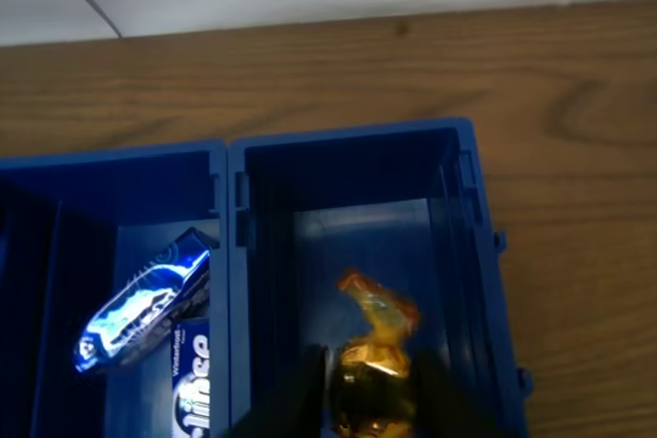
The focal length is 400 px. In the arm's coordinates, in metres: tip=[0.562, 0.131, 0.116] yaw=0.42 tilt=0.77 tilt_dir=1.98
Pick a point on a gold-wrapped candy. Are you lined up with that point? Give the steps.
Gold-wrapped candy: at (375, 357)
Spot straight below the gripper: (377, 345)
Gap right in the image ≈ -0.001 m
Gap up in the image ≈ -0.003 m
Image right, in the arm's axes = (cos(yaw), sin(yaw)) = (cos(0.42), sin(0.42)) = (0.913, 0.408)
Image up, in the arm's axes = (-sin(yaw), cos(yaw)) = (-0.408, 0.913)
Move = gap right × image right + gap up × image up = -0.001 × (0.913, 0.408) + (-0.003) × (-0.408, 0.913) = (0.000, -0.003) m
Target = tip + move = (0.562, 0.131) + (0.000, -0.003) = (0.562, 0.128) m
Distance to move = √(0.000² + (-0.003)²) = 0.003 m
Lined up (within 0.02 m)? 0.003 < 0.02, so yes
